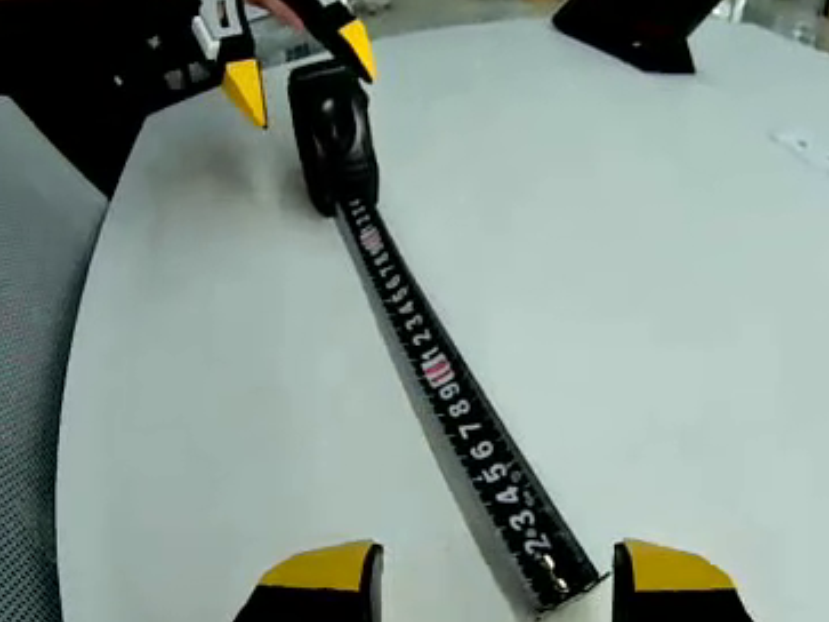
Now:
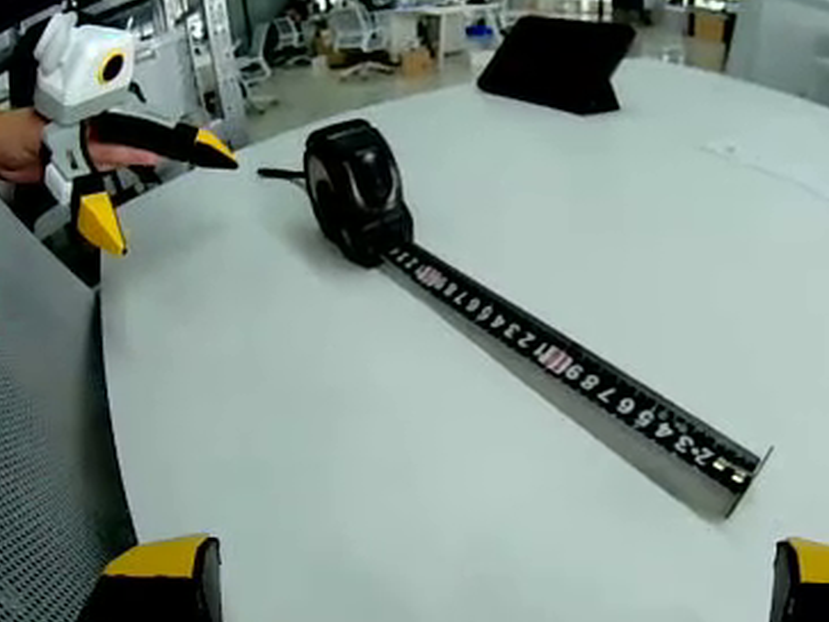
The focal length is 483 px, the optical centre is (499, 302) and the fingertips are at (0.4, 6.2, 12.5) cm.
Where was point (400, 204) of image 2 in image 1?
[368, 155]
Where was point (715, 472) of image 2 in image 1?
[540, 568]
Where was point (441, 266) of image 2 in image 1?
[383, 230]
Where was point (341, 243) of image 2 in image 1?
[309, 186]
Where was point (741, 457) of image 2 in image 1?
[579, 562]
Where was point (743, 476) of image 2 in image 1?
[567, 588]
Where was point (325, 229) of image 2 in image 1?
[302, 166]
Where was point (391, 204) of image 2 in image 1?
[356, 154]
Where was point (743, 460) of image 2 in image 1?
[579, 567]
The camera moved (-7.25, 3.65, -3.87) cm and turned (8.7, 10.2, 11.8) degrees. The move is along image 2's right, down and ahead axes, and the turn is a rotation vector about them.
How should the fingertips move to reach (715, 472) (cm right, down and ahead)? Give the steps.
In image 1: (540, 568)
Lens distortion: too large to triangulate
Estimated depth ≈ 15.9 cm
Right of the camera ≈ 8.0 cm
Down from the camera ≈ 6.3 cm
Offset = (right, down, depth) - fingertips = (8.0, 6.3, 15.9) - (0.4, 6.2, 12.5) = (7.6, 0.1, 3.4) cm
Is that point where the fingertips would close? no
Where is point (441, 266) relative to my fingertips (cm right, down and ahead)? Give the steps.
In image 1: (383, 230)
Lens distortion: small
With the camera's turn undone = (383, 230) rotated by (-8.7, -10.2, -11.8) degrees = (283, 337)
Shift in x = 283 - 441 = -158 px
Pixels from centre = 283 - 499 = -216 px
Depth = (focal length × move right - pixels from centre × move ahead) / shift = (483 × (-7.25) - (-216) × (-3.87)) / (-158) = (-3501.75 - 835.92) / (-158) = -4337.67 / (-158) = 27.5 cm
Right of the camera = (x - centre x) × depth / focal length = (441 - 499) × 27.5 / 483 = -3.3 cm
Down from the camera = (y - centre y) × depth / focal length = (266 - 302) × 27.5 / 483 = -2.0 cm
Offset = (right, down, depth) - fingertips = (-3.3, -2.0, 27.5) - (0.4, 6.2, 12.5) = (-3.7, -8.2, 15.0) cm
Is that point where the fingertips would close? no
